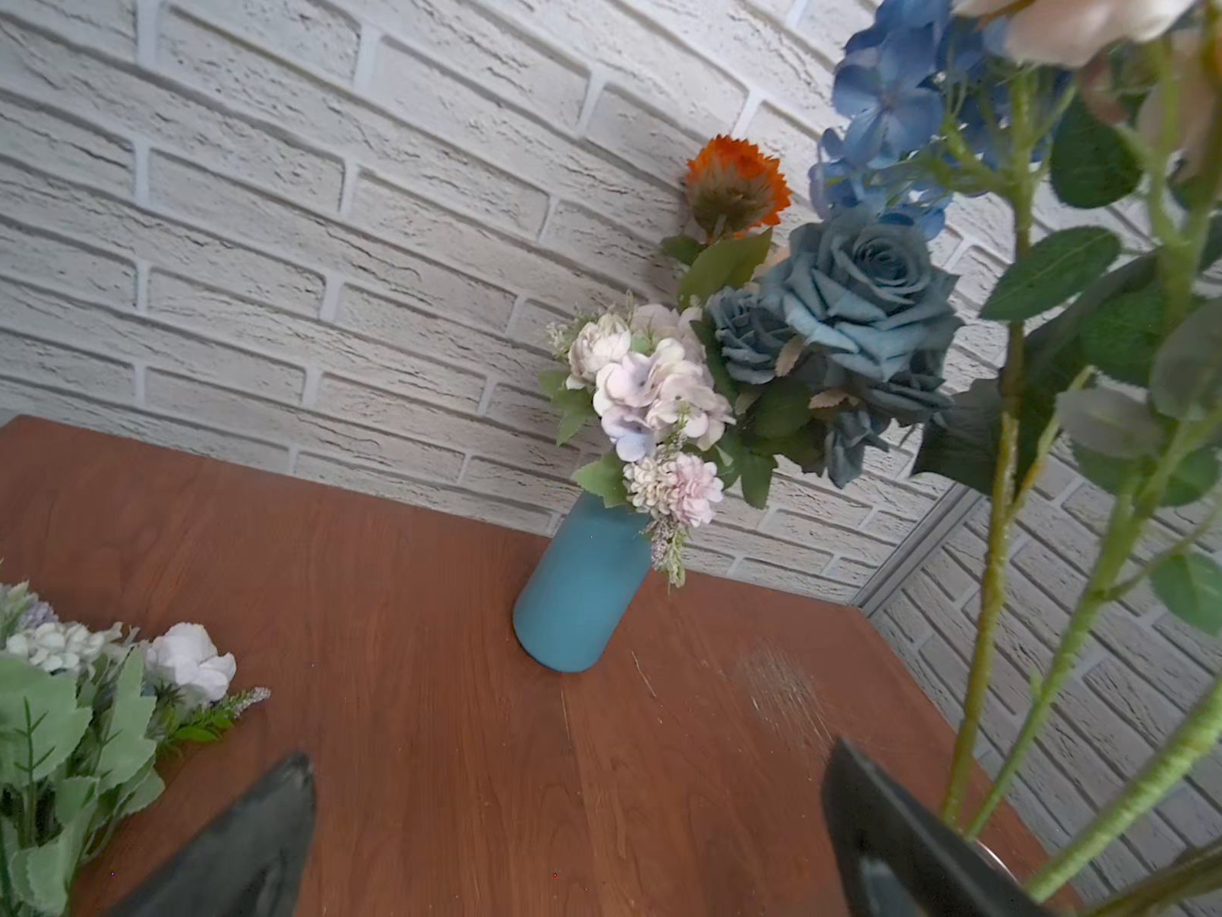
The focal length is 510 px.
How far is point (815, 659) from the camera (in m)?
0.70
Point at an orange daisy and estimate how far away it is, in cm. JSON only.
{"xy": [734, 179], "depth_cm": 42.9}
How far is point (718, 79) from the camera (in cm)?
45.3
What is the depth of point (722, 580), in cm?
75.5
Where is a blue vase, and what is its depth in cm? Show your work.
Position in the image: (592, 571)
Endpoints: (541, 559), (626, 608)
Size in the image = √((626 - 541)² + (608 - 559)²) = 98 px
Real size ≈ 8.8 cm
Distance = focal length · real size / size in the image = 510 · 8.8 / 98 = 45.8 cm
